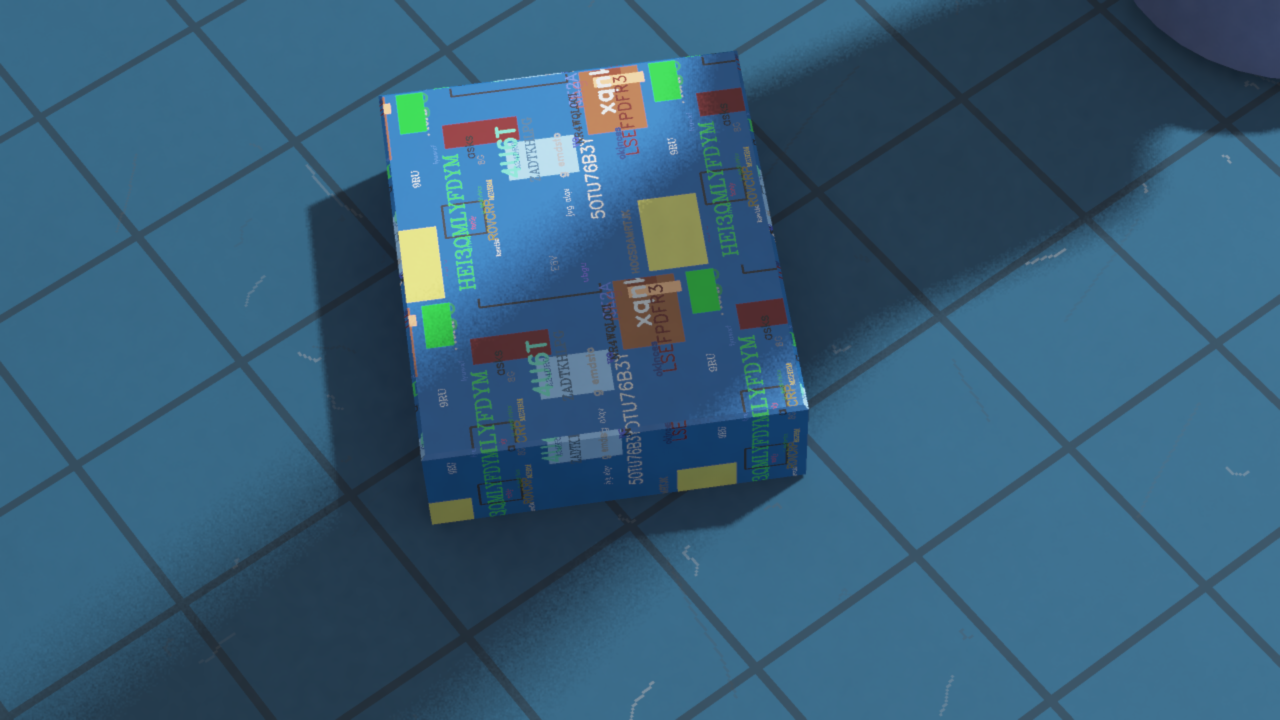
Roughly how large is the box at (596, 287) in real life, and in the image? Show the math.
Physical size: about 9.1 cm
Edges: (569, 72), (623, 498)
Size in pixels = sqrt((623 - 569)^2 + (498 - 72)^2) = 429 px
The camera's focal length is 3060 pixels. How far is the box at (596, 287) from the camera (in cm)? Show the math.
Distance = focal length * physical size / size in pixels = 3060 * 9.1 / 429 = 64.9 cm
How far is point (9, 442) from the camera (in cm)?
61.8
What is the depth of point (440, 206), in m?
0.61
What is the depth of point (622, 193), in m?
0.61
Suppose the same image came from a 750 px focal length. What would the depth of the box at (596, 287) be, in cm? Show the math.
Distance = focal length * physical size / size in pixels = 750 * 9.1 / 429 = 15.9 cm
